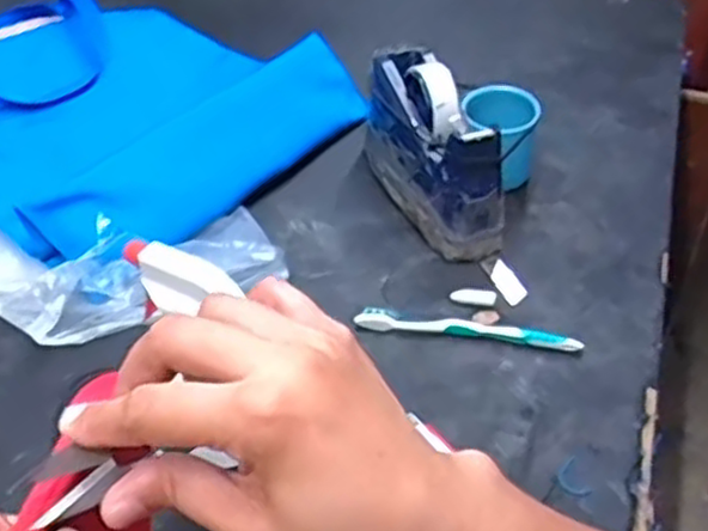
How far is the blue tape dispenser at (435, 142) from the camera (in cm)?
77.7
